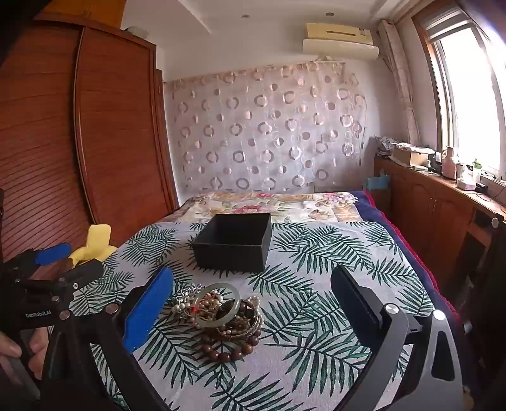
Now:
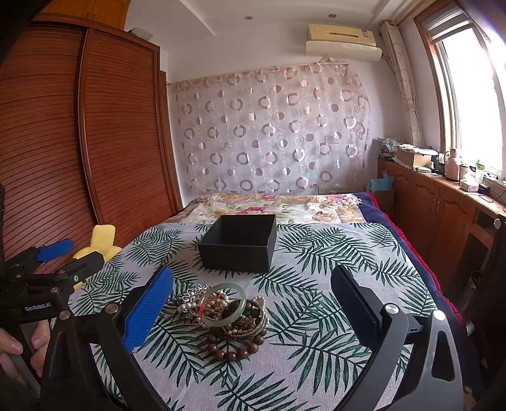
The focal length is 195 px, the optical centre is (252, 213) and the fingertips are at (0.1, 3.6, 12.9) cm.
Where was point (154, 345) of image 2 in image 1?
[148, 346]
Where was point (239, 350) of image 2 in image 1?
[233, 350]
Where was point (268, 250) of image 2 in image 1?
[263, 250]
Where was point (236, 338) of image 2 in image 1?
[230, 339]
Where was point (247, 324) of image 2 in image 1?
[241, 324]
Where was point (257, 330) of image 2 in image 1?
[252, 331]
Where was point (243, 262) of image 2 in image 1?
[238, 262]
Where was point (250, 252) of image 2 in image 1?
[244, 251]
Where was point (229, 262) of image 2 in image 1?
[223, 262]
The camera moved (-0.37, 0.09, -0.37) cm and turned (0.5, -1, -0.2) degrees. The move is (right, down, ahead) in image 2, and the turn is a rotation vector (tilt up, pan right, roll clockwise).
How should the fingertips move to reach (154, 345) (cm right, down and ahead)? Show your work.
In image 1: (148, 346)
Lens distortion: too large to triangulate
Depth ~ 19.6 cm
Right of the camera ~ -13.4 cm
Down from the camera ~ 18.2 cm
Offset = (right, down, depth) - fingertips = (-13.4, 18.2, 19.6) - (0.1, 3.6, 12.9) = (-13.5, 14.6, 6.7) cm
Between the fingers? no
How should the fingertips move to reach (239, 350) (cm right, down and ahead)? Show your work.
In image 1: (233, 350)
Lens distortion: too large to triangulate
Depth ~ 18.7 cm
Right of the camera ~ -1.5 cm
Down from the camera ~ 16.0 cm
Offset = (right, down, depth) - fingertips = (-1.5, 16.0, 18.7) - (0.1, 3.6, 12.9) = (-1.6, 12.4, 5.8) cm
Between the fingers? no
